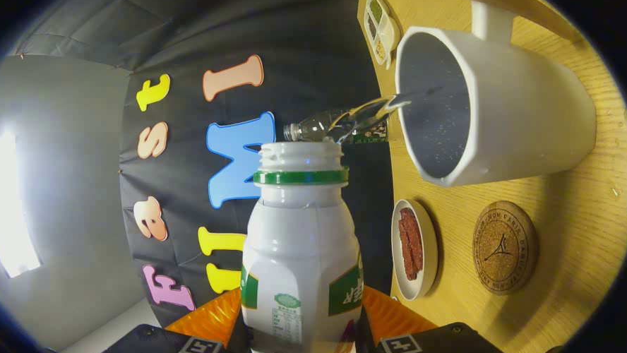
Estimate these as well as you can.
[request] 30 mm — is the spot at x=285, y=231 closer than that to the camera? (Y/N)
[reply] N
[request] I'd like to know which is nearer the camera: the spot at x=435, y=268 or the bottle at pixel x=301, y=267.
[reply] The bottle at pixel x=301, y=267
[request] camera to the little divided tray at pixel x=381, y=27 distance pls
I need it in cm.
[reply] Approximately 32.0 cm
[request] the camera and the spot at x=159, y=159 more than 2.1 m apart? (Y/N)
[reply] N
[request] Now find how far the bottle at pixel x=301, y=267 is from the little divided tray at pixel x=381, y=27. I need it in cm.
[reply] Approximately 44.3 cm
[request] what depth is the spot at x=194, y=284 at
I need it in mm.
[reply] Approximately 842 mm
